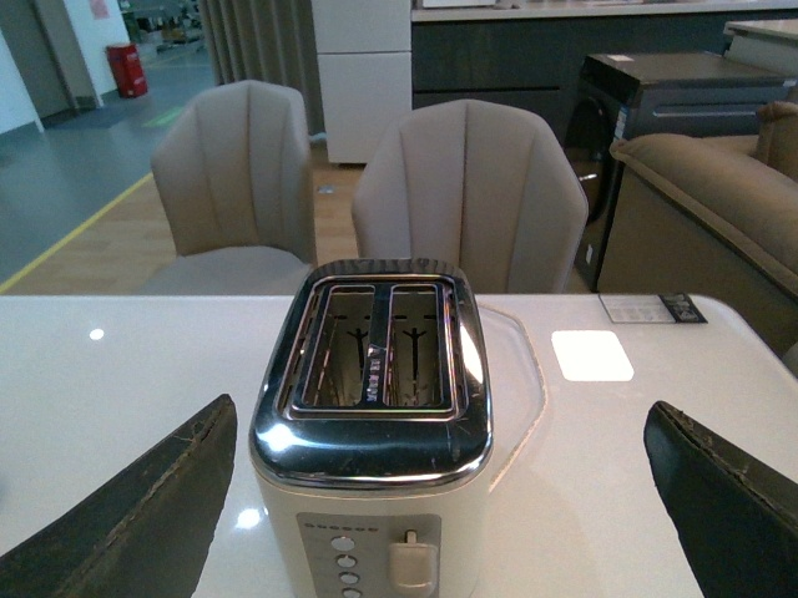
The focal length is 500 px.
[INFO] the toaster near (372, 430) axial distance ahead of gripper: 14.1 centimetres
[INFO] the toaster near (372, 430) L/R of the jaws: Left
